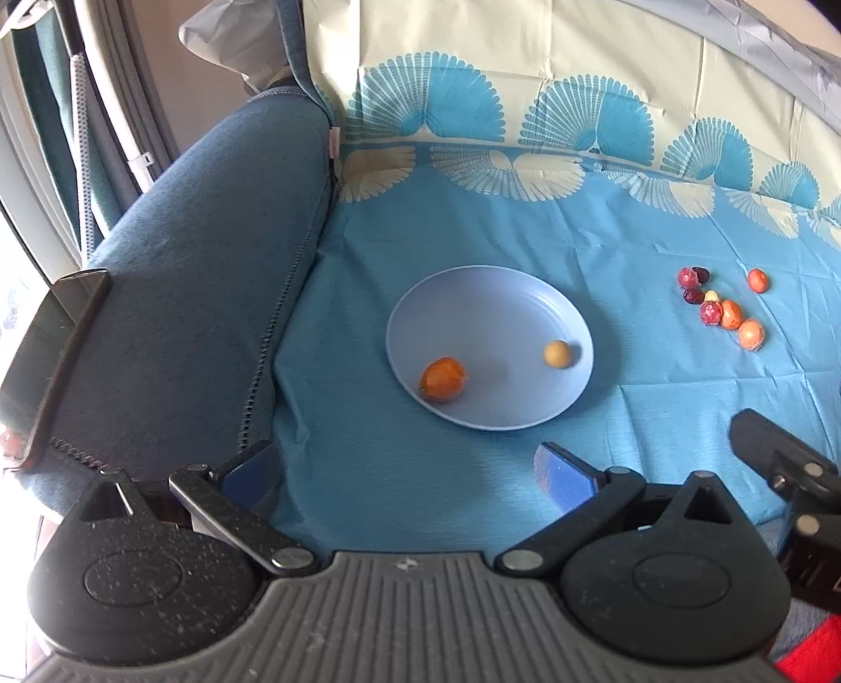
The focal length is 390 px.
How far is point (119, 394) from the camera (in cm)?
19.6
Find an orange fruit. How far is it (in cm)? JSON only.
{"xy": [443, 379], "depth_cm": 33.2}
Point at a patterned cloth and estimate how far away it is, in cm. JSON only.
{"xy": [578, 105], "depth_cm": 53.6}
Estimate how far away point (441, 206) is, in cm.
54.8
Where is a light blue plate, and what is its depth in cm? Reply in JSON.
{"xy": [488, 293], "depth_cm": 41.9}
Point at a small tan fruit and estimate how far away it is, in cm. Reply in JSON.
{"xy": [556, 354], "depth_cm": 35.2}
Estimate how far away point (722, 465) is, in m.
0.282
